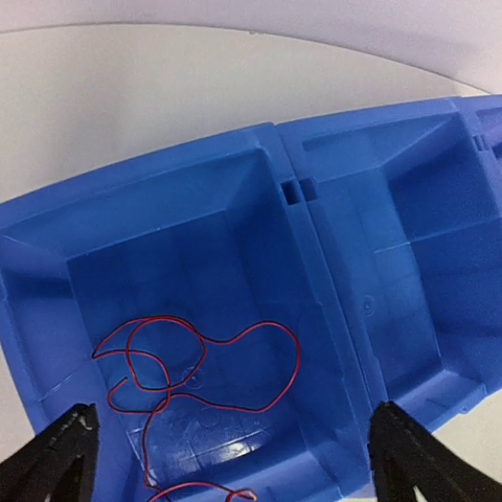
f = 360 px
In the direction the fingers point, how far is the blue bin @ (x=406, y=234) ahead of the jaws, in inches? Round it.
8
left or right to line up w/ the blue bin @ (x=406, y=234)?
right
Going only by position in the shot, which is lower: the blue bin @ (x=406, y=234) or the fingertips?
the fingertips
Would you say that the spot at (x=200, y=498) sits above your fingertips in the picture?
no
